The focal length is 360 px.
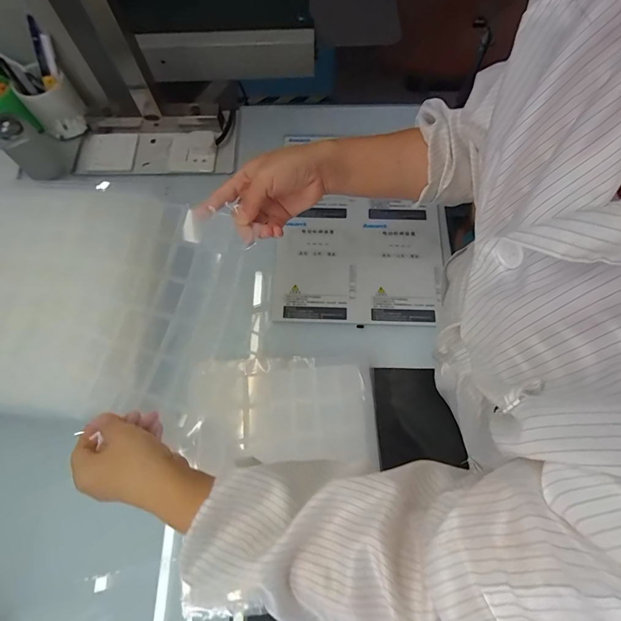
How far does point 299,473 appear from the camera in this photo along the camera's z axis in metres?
0.287

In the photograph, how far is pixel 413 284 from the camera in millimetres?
567

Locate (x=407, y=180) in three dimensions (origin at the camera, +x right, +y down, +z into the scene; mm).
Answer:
(108, -145, 397)

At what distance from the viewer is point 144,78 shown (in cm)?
75.9

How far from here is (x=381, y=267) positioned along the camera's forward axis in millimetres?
573

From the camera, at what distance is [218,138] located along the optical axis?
665 millimetres

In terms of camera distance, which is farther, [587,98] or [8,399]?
[8,399]

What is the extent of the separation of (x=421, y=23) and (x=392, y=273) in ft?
3.537

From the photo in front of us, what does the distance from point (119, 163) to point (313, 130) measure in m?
0.396

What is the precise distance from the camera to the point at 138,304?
40.0 cm

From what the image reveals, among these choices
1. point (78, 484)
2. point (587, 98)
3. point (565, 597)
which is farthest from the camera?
point (78, 484)

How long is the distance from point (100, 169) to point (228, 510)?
0.668 m

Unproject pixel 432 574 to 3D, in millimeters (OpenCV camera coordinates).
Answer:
(68, 148, 200)

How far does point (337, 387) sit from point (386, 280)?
192 mm

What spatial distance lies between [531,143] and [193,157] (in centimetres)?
59.0

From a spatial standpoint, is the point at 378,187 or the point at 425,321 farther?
the point at 425,321

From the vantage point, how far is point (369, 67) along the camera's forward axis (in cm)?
118.4

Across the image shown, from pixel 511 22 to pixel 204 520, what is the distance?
1.646 metres

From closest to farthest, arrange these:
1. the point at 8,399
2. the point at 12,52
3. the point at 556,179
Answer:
the point at 556,179 < the point at 8,399 < the point at 12,52

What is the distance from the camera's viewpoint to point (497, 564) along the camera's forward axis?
0.578ft

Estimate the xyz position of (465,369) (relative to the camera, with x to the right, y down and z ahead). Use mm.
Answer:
(152, 58, 349)

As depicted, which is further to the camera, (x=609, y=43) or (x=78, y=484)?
(x=78, y=484)

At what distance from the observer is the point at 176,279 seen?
0.401 m
